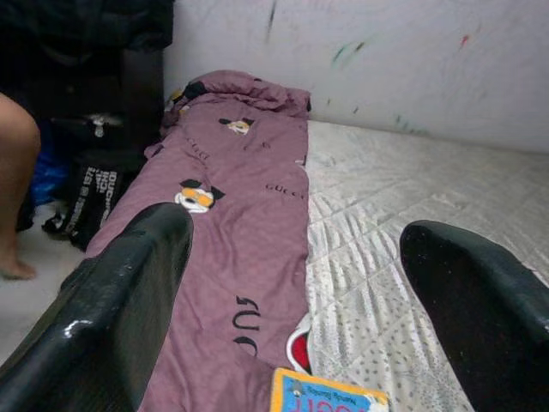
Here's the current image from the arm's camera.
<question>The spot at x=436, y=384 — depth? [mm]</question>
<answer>508 millimeters</answer>
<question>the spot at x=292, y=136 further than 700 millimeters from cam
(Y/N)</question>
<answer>Y</answer>
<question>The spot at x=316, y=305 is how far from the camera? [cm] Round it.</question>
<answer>60 centimeters</answer>
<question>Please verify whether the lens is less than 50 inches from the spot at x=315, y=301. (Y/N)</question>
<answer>Y</answer>
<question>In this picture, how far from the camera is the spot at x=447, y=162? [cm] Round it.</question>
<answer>124 centimeters</answer>
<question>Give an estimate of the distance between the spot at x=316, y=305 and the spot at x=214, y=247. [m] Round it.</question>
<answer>0.21 meters</answer>
